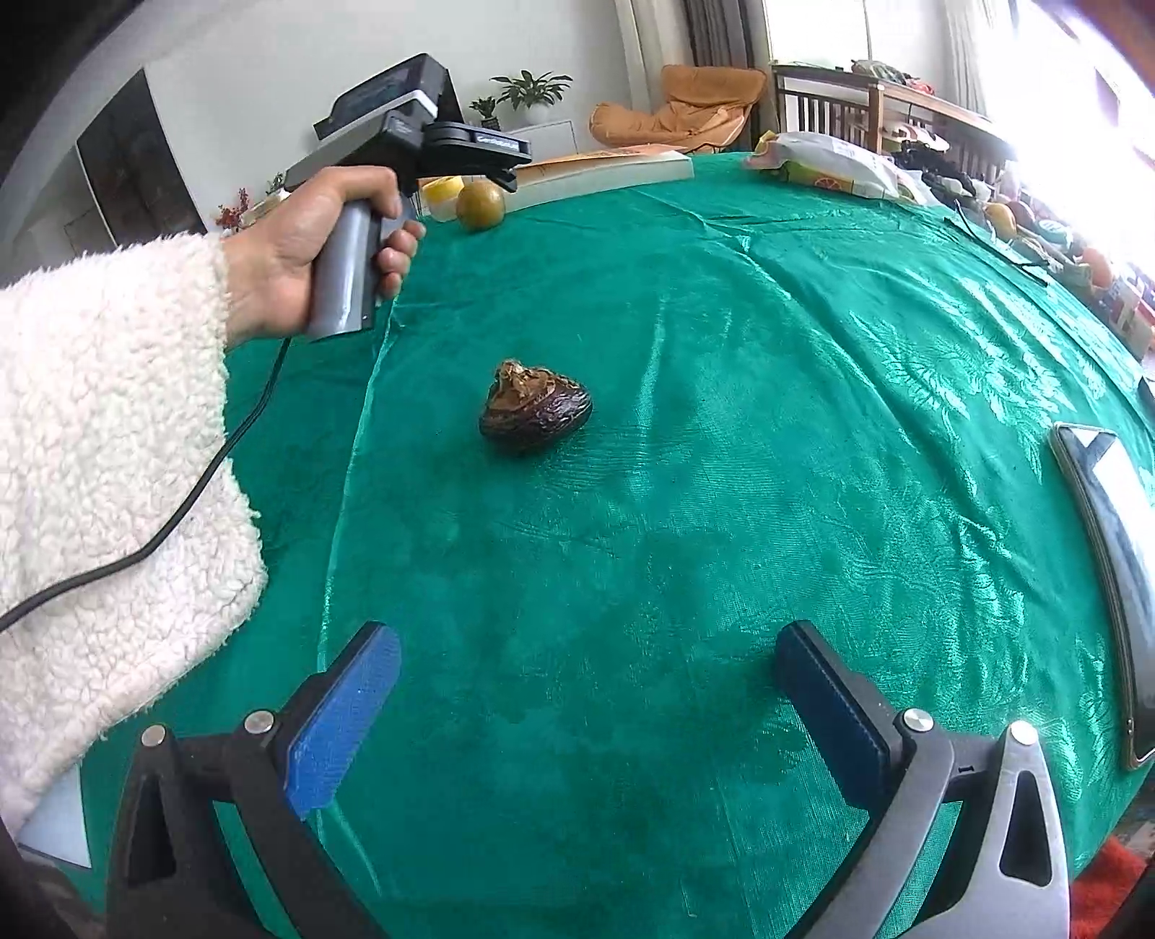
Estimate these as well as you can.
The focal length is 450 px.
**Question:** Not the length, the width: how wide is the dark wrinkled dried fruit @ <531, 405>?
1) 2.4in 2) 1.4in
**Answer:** 2

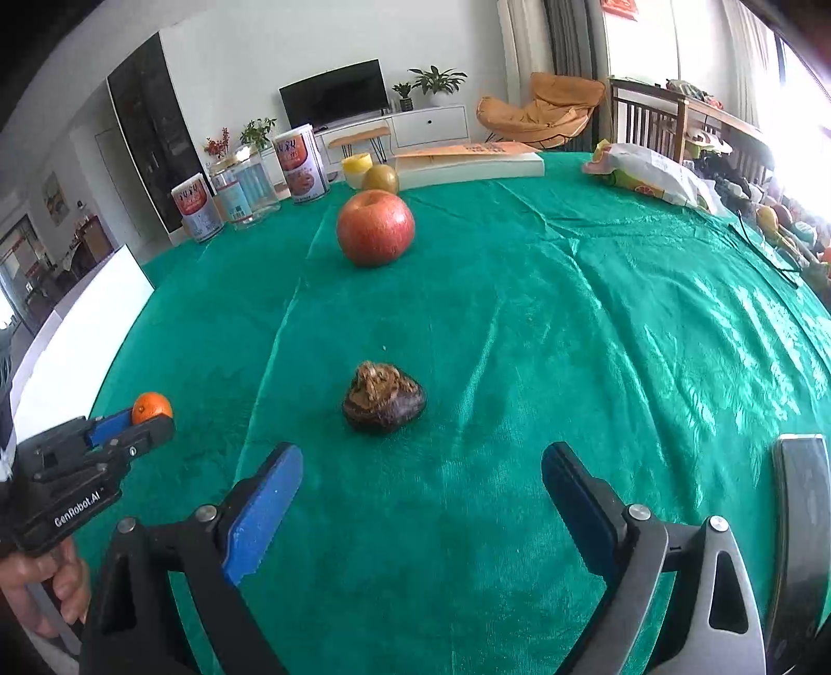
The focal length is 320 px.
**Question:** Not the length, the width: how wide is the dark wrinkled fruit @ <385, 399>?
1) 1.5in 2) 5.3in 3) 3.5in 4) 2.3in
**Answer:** 1

